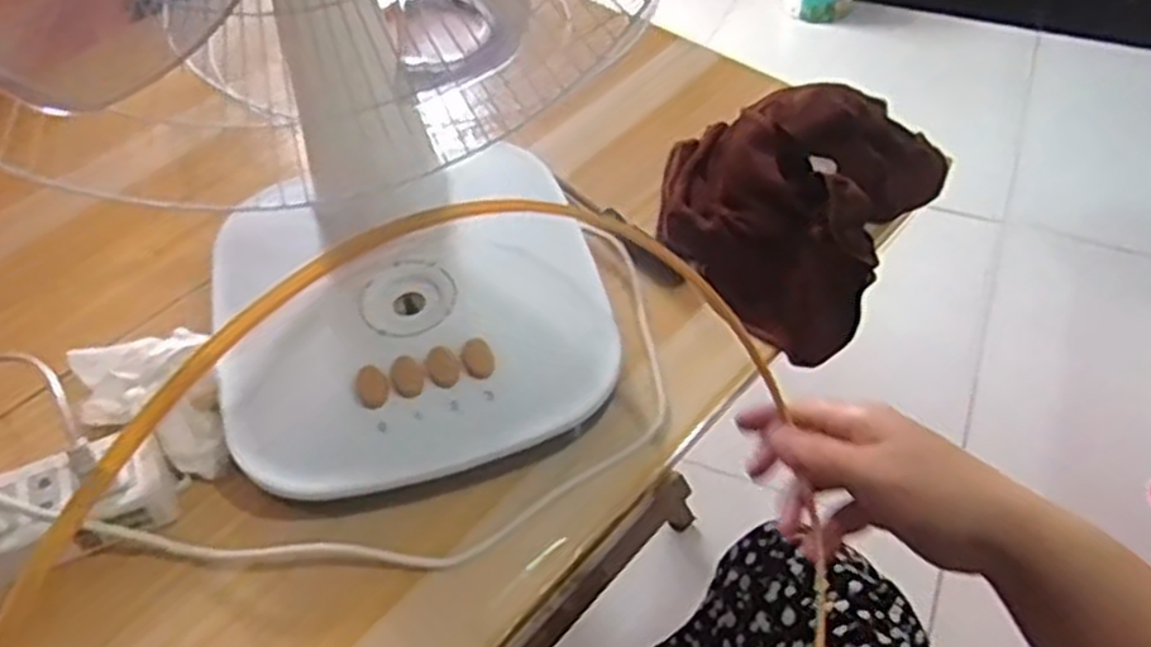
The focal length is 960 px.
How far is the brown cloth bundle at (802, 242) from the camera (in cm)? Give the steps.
Edges: (884, 101), (719, 294)
True size ≈ 19.0 cm
Apparent size = √((884 − 719)² + (294 − 101)²) = 254 px
Distance from the camera = focal length × true size ÷ apparent size = 960 × 19.0 ÷ 254 = 71.8 cm
